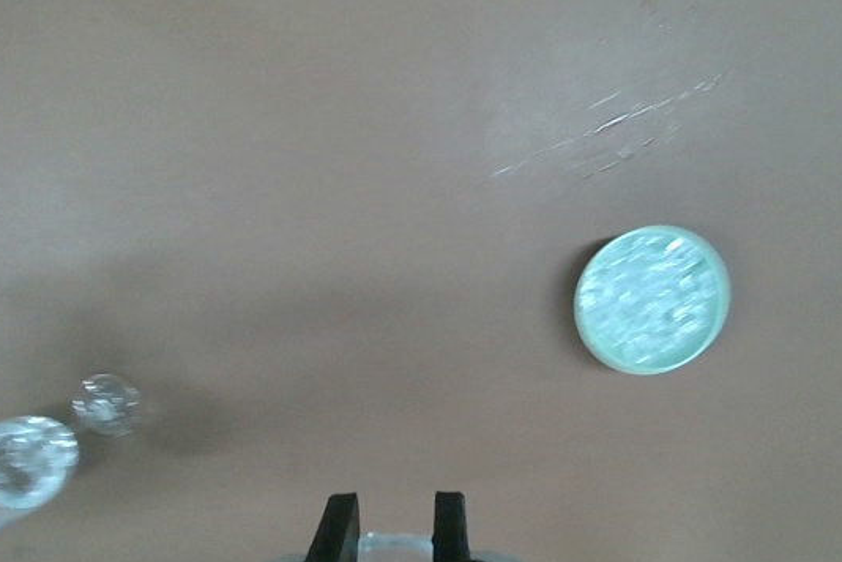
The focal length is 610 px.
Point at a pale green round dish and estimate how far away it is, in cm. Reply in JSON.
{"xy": [650, 305], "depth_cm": 57.3}
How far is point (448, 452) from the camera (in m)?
0.642
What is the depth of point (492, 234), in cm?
60.2
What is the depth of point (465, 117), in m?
0.583
